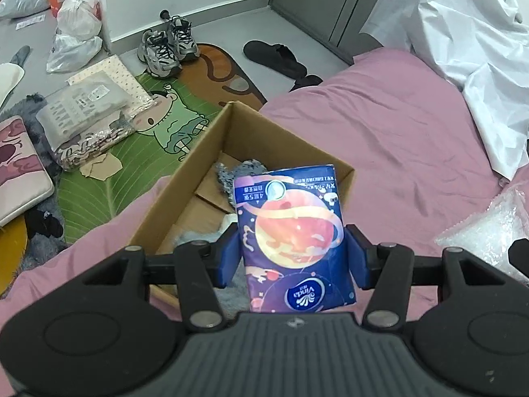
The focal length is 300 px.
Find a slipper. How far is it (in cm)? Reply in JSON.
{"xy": [274, 58], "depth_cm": 119.2}
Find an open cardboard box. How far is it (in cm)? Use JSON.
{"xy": [258, 127], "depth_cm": 32.4}
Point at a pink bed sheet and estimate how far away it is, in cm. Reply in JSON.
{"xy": [379, 139], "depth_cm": 46.4}
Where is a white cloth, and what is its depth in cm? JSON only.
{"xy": [473, 37], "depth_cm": 69.2}
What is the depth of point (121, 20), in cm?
97.7
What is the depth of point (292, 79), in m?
1.226
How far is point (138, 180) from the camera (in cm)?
79.7
